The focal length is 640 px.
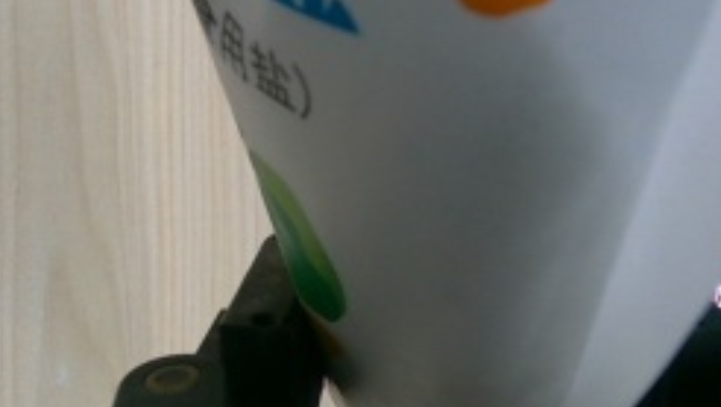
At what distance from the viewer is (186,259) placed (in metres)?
0.265

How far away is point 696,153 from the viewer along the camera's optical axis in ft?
0.171

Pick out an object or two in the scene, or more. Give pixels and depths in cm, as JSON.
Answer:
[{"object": "bag", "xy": [479, 174], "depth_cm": 5.4}]

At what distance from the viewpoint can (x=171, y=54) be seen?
9.68 inches

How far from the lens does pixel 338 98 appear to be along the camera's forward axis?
5.5 cm

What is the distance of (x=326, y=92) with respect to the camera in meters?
0.056

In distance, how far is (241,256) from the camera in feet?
1.007

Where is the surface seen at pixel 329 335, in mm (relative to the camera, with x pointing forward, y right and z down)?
(80, -4, 17)

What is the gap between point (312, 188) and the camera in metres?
0.064

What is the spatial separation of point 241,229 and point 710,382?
0.824 feet

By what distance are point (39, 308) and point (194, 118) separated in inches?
3.89

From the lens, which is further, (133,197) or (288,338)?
(133,197)

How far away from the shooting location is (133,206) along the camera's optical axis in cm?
23.2

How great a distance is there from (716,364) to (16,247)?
7.15 inches

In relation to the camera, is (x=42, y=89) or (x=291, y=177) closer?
(x=291, y=177)

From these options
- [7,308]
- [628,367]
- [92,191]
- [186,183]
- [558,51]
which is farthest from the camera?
[186,183]

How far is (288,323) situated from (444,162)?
34mm

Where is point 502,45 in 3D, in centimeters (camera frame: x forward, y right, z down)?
(4.7, 1.0, -1.2)
